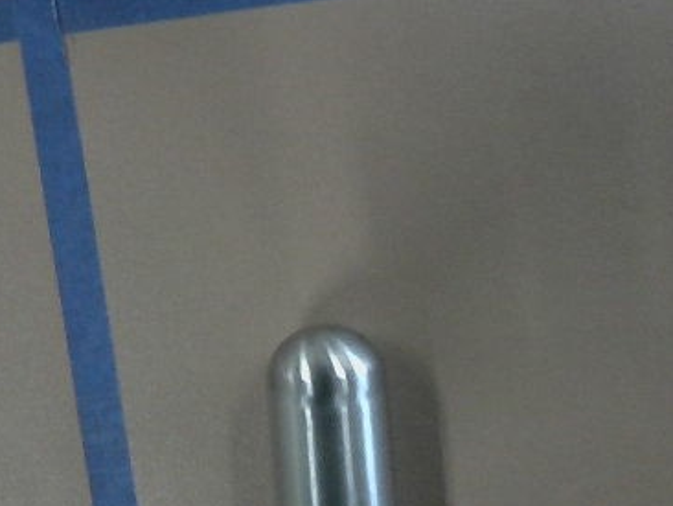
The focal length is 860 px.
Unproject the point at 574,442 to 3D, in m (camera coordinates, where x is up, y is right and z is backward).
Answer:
(-0.041, 0.052, -0.185)

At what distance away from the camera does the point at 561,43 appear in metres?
0.178

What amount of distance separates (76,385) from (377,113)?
0.089 metres

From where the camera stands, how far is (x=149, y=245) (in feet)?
0.614

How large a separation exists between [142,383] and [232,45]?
7.6 centimetres

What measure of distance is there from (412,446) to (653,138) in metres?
0.084

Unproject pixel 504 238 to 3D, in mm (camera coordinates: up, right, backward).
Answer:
(3, 36, -182)

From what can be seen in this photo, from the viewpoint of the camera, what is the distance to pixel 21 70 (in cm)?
18.6

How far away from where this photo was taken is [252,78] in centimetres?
18.3

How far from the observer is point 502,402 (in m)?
0.185

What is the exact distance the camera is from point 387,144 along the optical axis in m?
0.182

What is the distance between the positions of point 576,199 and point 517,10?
1.65 inches

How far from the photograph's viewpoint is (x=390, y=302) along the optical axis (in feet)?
0.606

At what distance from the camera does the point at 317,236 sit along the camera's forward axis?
0.185 m

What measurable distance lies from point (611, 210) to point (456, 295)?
0.037 m

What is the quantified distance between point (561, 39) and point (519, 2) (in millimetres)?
12

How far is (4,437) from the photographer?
19.3 cm

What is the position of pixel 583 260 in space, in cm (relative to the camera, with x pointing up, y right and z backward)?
(-0.2, 5.3, -18.1)
